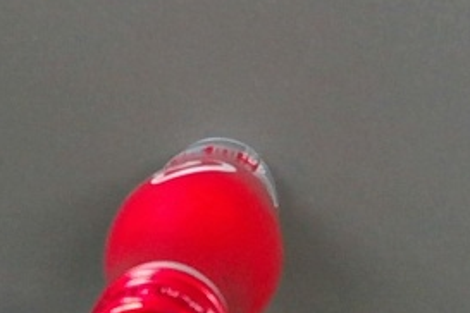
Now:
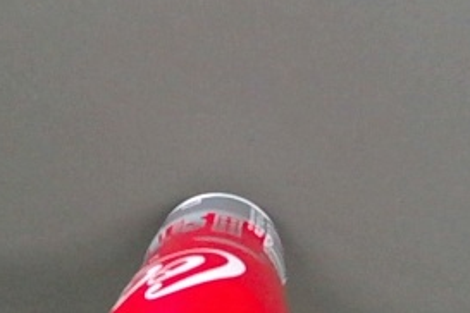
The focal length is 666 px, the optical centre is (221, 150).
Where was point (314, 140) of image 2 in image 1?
[295, 70]
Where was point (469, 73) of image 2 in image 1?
[438, 2]
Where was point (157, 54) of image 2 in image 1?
out of view
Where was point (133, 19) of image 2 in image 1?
out of view
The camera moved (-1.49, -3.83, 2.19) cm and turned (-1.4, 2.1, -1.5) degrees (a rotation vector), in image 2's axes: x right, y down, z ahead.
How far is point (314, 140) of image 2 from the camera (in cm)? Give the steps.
In image 1: (295, 70)
Lens distortion: small
Without the rotation = (295, 70) rotated by (1.4, -2.1, 1.5) degrees = (273, 55)
Disparity in y = 55 − 140 = -85 px
Pixels from centre = 55 − 150 = -95 px
Depth = (focal length × move down − pixels from centre × move ahead) / disparity = (666 × (-3.83) − (-95) × 2.19) / (-85) = (-2550.78 − (-208.05)) / (-85) = -2342.73 / (-85) = 27.6 cm
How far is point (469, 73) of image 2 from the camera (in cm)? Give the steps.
In image 1: (438, 2)
Lens distortion: small
Without the rotation = (438, 2) rotated by (1.4, -2.1, 1.5) degrees = (416, -8)
Disparity in y = -8 − 73 = -81 px
Pixels from centre = -8 − 150 = -158 px
Depth = (focal length × move down − pixels from centre × move ahead) / disparity = (666 × (-3.83) − (-158) × 2.19) / (-81) = (-2550.78 − (-346.02)) / (-81) = -2204.76 / (-81) = 27.2 cm
